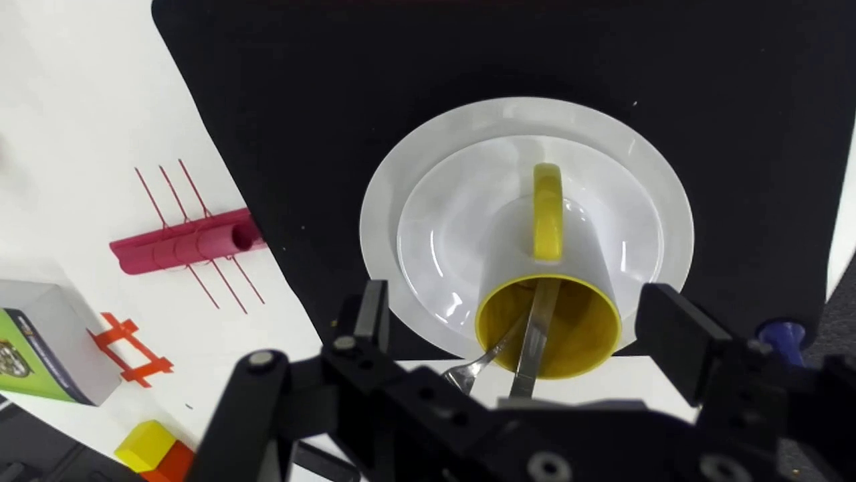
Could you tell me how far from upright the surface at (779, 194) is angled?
around 89 deg
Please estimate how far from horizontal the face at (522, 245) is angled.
around 89 deg
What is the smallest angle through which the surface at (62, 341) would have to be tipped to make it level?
around 84 deg
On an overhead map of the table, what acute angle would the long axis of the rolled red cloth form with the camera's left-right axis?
around 19 deg
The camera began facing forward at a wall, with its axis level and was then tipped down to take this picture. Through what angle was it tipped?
around 54 deg
